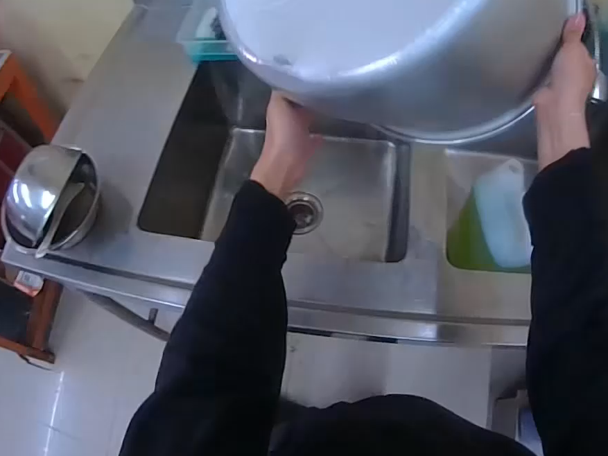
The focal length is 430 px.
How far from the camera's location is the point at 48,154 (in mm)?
617

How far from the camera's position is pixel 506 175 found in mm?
667

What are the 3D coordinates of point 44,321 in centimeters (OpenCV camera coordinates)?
(-97.5, 37.4, 138.0)

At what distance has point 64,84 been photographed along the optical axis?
1350 mm

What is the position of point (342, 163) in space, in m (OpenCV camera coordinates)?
(0.093, -0.158, 1.042)

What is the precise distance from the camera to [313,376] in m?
1.38

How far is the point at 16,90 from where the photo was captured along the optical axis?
1.04 metres

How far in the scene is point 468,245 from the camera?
0.79 meters

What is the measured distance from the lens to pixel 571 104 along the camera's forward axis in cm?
33.1

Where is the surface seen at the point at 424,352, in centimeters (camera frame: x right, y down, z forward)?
(36.7, 38.9, 124.8)

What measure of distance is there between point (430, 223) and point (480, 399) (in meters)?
0.83

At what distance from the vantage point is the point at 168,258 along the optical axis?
71.2cm

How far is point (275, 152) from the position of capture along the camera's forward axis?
410mm
